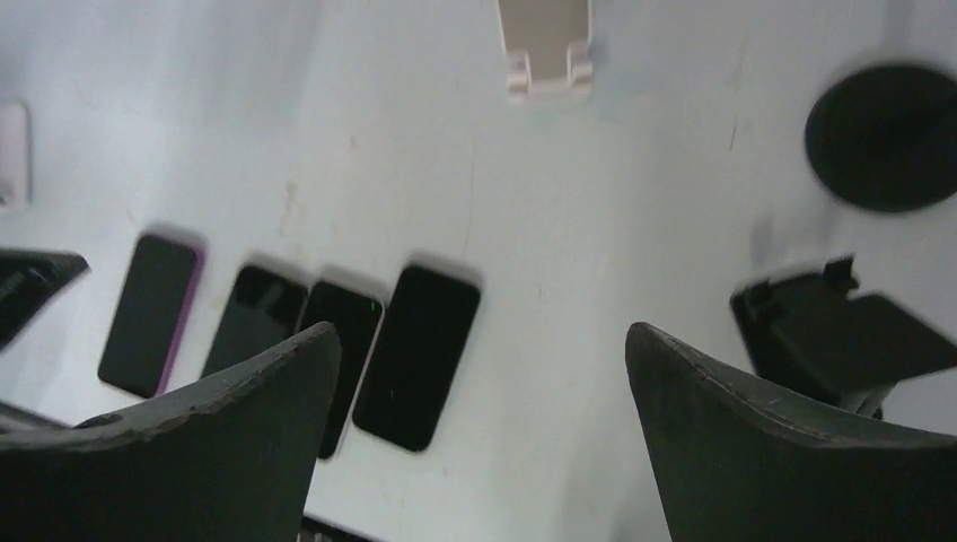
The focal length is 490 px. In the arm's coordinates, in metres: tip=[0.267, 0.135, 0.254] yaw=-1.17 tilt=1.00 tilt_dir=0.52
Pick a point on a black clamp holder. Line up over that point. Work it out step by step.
Black clamp holder: pixel (835, 343)
Where the gripper would land: (540, 324)
Error right in the picture: about 0.177 m
Error up in the picture: about -0.012 m
Picture right, in the arm's axes = (cos(yaw), sin(yaw)) = (cos(-1.17), sin(-1.17)) = (0.390, -0.921)
Picture up, in the arm's axes = (-sin(yaw), cos(yaw)) = (0.921, 0.390)
Move = error right * picture right + error up * picture up = 0.177 * (0.390, -0.921) + (-0.012) * (0.921, 0.390) = (0.058, -0.168) m
Target = tip + move = (0.267, 0.135) + (0.058, -0.168) = (0.325, -0.033) m
Length of the move = sqrt(0.058^2 + (-0.168)^2) = 0.178 m
Lined up to begin with (within 0.02 m)? 0.178 >= 0.02, so no
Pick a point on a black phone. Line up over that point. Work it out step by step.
Black phone: pixel (268, 298)
Where the gripper would land: (540, 324)
Error right in the picture: about -0.237 m
Error up in the picture: about 0.025 m
Picture right, in the arm's axes = (cos(yaw), sin(yaw)) = (cos(-1.17), sin(-1.17)) = (0.390, -0.921)
Picture up, in the arm's axes = (-sin(yaw), cos(yaw)) = (0.921, 0.390)
Move = error right * picture right + error up * picture up = -0.237 * (0.390, -0.921) + 0.025 * (0.921, 0.390) = (-0.069, 0.228) m
Target = tip + move = (0.267, 0.135) + (-0.069, 0.228) = (0.198, 0.363) m
Length of the move = sqrt((-0.069)^2 + 0.228^2) = 0.238 m
Lined up to begin with (within 0.02 m)? 0.238 >= 0.02, so no
